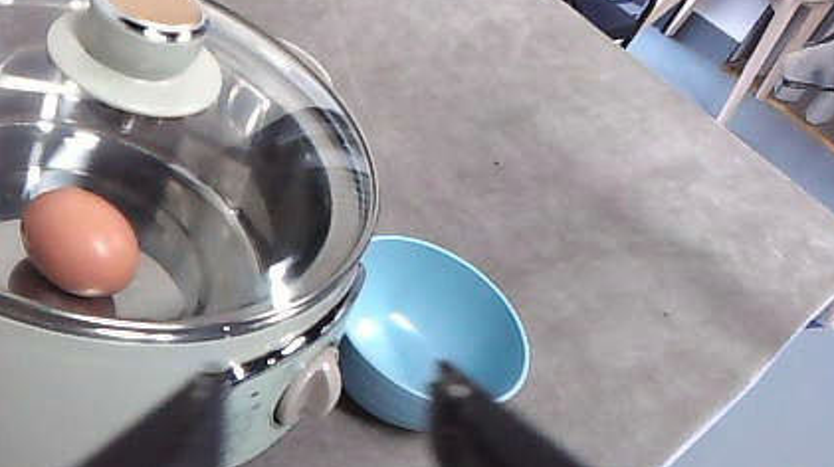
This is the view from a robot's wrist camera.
- Which object, the brown egg at (82,242) or the plate at (428,327), has more distance to the camera?
= plate
- 13 centimeters wide hole, the brown egg at (82,242) pass or not
= yes
- I want to know how far the plate at (428,327) is from the steamer at (36,327). Answer in centimeters.
= 29
